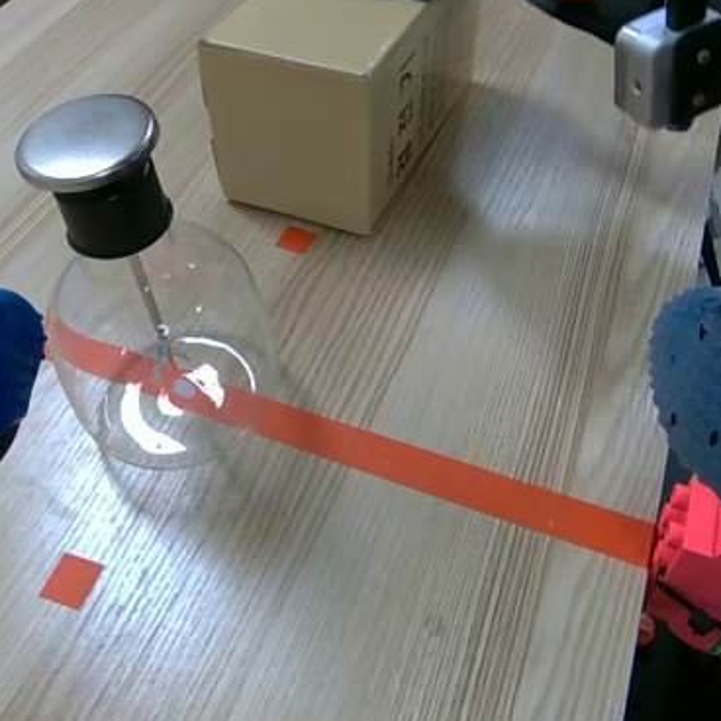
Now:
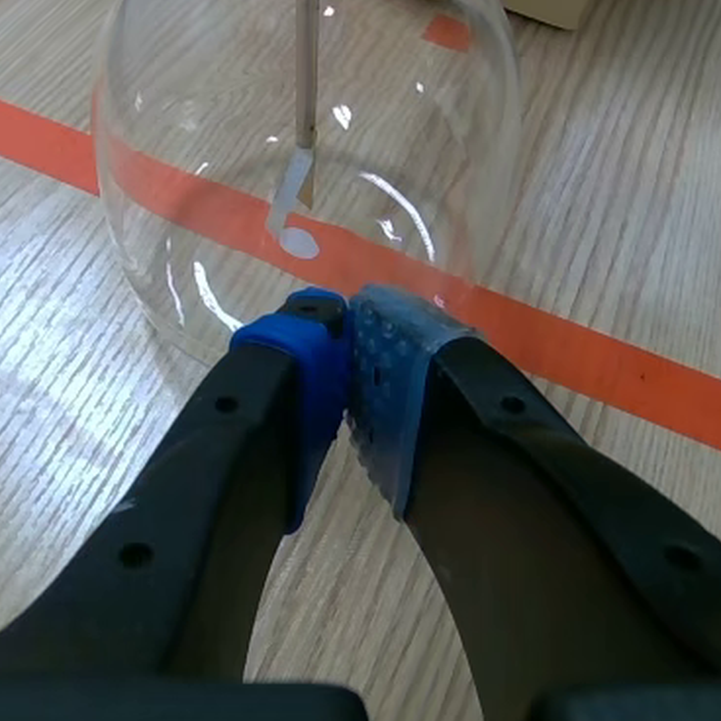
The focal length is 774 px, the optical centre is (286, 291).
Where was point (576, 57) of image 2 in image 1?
[369, 252]
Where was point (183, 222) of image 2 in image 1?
[118, 380]
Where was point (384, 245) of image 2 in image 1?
[233, 384]
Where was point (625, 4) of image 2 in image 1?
[407, 213]
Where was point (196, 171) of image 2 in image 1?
[128, 349]
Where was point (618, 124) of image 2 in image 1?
[386, 295]
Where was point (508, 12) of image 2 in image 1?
[330, 226]
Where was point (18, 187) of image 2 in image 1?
hidden
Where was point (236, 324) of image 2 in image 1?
[143, 436]
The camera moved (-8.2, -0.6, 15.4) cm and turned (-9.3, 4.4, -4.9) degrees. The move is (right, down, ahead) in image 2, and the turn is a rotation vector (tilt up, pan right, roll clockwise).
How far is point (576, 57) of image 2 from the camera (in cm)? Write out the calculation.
In image 1: (369, 252)
Lens distortion: small
With the camera's turn undone = (369, 252) rotated by (9.3, -4.4, 4.9) degrees = (319, 129)
Parallax in x = 319 - 576 = -257 px
Pixels from centre = 319 - 286 = 33 px
Depth = (focal length * move right - pixels from centre * move ahead) / parallax = (774 * (-8.2) - 33 * 15.4) / (-257) = (-6346.8 - 508.2) / (-257) = -6855 / (-257) = 26.7 cm
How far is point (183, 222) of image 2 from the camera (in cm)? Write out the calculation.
In image 1: (118, 380)
Lens distortion: small
With the camera's turn undone = (118, 380) rotated by (9.3, -4.4, 4.9) degrees = (54, 237)
Parallax in x = 54 - 183 = -129 px
Pixels from centre = 54 - 286 = -232 px
Depth = (focal length * move right - pixels from centre * move ahead) / parallax = (774 * (-8.2) - (-232) * 15.4) / (-129) = (-6346.8 - (-3572.8)) / (-129) = -2774 / (-129) = 21.5 cm
